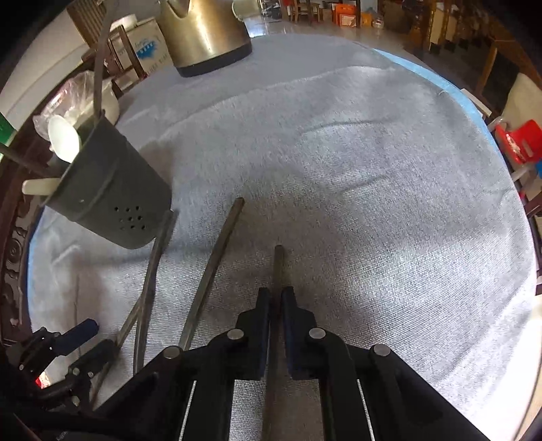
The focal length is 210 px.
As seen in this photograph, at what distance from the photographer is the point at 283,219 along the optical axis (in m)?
0.136

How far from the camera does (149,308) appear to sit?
0.420ft

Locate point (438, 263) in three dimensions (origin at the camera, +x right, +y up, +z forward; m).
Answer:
(0.111, -0.017, 0.109)

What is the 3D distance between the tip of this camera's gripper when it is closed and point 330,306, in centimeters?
3.5

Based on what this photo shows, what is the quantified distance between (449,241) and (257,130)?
18.4 cm

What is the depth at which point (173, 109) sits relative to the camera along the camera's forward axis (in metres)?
0.221

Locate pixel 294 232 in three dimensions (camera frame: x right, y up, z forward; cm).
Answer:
(1.2, 0.4, 13.2)

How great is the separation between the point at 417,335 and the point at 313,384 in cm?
7.1

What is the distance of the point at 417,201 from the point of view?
126 mm

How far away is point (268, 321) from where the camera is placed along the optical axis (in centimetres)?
9.0

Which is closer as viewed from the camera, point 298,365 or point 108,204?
point 298,365

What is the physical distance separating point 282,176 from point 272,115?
8.0cm

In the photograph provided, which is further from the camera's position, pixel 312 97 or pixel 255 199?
pixel 312 97

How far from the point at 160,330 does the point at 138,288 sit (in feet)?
0.129

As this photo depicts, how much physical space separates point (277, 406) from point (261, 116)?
0.236 m

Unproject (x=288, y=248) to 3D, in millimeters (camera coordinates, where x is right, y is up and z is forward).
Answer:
(8, -6, 130)

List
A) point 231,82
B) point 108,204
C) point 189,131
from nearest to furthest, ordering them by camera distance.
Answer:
point 108,204
point 189,131
point 231,82

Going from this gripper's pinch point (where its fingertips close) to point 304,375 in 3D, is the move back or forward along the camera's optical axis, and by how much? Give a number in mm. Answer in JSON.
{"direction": "back", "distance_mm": 66}

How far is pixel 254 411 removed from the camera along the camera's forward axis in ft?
0.317

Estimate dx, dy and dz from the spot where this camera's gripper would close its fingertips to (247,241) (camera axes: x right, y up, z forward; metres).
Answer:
(-0.019, 0.035, 0.006)

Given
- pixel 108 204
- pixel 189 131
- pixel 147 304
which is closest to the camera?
pixel 108 204

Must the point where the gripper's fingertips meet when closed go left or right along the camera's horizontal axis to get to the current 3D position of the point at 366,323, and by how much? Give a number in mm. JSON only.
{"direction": "right", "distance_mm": 52}

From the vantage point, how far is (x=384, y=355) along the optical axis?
6.1 cm

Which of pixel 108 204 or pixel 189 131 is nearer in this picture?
pixel 108 204

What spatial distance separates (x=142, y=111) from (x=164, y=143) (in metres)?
0.157

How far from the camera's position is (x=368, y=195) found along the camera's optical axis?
5.25 inches

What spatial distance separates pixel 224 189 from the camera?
15.3cm
